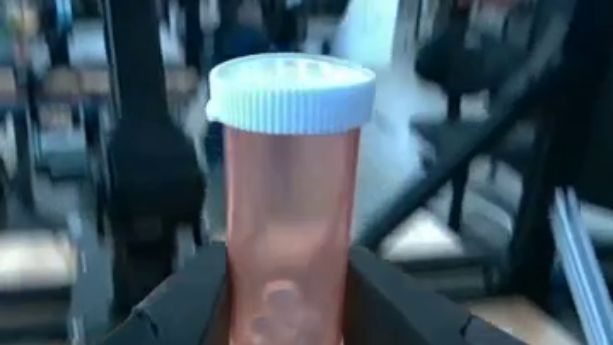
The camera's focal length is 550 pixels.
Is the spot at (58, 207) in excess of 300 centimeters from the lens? No.
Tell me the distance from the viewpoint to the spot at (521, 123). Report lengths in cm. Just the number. 47.0
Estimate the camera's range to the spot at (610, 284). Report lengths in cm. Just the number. 56.9
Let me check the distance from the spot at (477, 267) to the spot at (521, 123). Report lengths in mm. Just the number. 163
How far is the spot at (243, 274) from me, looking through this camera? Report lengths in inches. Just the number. 3.8
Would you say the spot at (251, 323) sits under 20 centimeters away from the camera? Yes.
